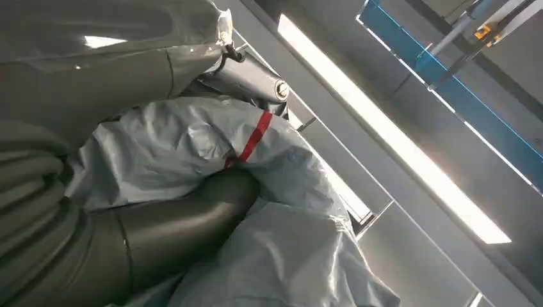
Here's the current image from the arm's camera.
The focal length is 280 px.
Operator: How far does the camera sit from the point at (518, 15)?
Robot: 0.96 m
Operator: How far away from the viewer does the point at (442, 25) sit?
Robot: 1.52 m
Operator: What's the 3D distance the point at (479, 14) to the point at (442, 25)?
Robot: 0.21 m
Operator: Camera distance of the point at (479, 14)?
Robot: 1.32 m
Operator: How far does the point at (518, 15) sit from the point at (412, 55)?
Robot: 0.52 m
Operator: How far does the camera sit from the point at (412, 55)?
Robot: 1.46 m
